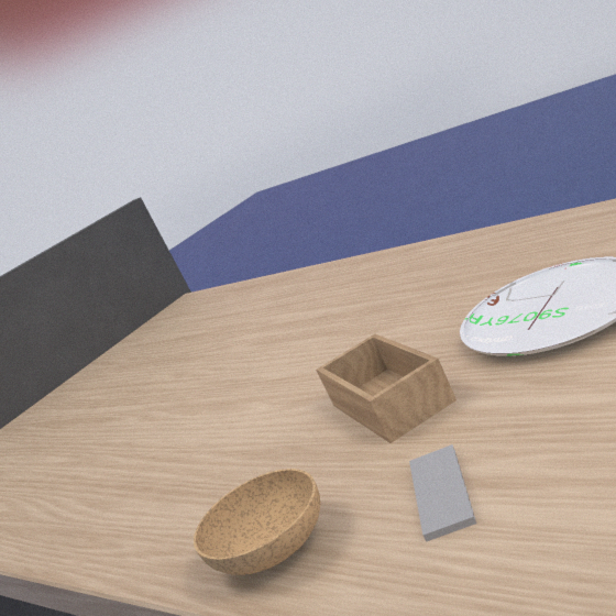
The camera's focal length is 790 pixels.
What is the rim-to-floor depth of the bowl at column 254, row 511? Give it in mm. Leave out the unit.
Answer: 25
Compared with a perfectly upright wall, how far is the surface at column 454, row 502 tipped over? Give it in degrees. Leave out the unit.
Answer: 90
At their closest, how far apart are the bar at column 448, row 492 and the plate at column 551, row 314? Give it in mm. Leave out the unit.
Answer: 95
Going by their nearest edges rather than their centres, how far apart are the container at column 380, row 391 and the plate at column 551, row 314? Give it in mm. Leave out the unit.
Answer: 40
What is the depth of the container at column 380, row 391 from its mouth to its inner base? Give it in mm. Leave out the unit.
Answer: 30
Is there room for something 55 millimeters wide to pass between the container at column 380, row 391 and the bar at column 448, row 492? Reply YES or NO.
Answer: NO
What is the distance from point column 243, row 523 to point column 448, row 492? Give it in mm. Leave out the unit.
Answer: 137
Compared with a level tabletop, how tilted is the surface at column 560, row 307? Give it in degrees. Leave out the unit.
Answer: 0
